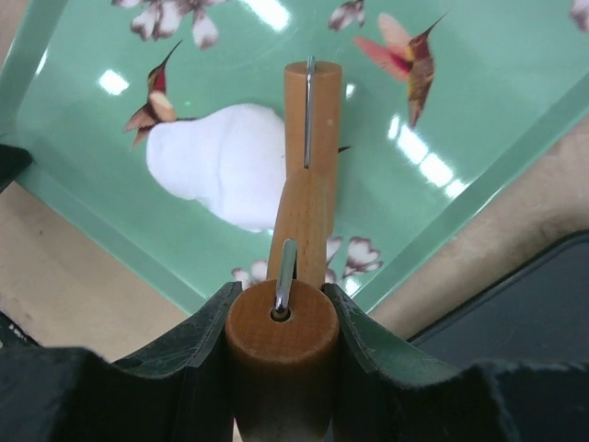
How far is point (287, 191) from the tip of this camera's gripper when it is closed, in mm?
60

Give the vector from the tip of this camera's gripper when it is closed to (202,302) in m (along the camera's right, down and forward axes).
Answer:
(-0.072, 0.040, 0.183)

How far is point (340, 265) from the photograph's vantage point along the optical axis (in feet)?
0.98

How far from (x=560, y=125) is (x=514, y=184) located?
0.140ft

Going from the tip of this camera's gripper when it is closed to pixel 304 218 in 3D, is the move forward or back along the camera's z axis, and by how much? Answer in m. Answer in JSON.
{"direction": "forward", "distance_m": 0.026}

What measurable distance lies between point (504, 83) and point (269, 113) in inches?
5.80

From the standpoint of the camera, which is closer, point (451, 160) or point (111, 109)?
point (451, 160)

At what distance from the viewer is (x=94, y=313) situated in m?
0.36

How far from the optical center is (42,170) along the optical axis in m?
0.32

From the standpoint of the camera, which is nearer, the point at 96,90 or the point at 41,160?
the point at 96,90

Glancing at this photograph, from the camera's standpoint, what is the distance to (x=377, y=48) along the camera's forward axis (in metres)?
0.25

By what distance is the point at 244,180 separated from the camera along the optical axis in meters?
0.29

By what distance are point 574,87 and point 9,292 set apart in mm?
476

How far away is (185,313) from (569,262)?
0.961 feet

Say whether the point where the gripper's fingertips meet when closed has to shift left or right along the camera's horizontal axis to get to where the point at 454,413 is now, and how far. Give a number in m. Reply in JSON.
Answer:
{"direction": "right", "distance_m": 0.021}

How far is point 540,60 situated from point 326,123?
13.7 centimetres

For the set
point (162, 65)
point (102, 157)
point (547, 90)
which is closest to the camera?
point (547, 90)

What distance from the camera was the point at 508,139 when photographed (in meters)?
0.25

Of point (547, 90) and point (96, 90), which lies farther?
point (96, 90)

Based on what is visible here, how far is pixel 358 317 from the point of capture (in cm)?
10.8

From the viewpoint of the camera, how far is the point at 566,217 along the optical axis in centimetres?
26.2

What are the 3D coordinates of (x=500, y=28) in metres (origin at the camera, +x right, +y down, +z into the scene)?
(0.120, -0.112, 0.233)

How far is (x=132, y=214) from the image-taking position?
12.41 inches

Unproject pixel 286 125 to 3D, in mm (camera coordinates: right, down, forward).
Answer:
(-4, -52, 219)

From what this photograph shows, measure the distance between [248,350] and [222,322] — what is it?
12 mm

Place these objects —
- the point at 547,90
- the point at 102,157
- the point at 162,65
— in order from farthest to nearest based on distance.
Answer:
the point at 102,157 > the point at 162,65 > the point at 547,90

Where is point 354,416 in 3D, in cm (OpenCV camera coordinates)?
(1.3, 4.4, 8.9)
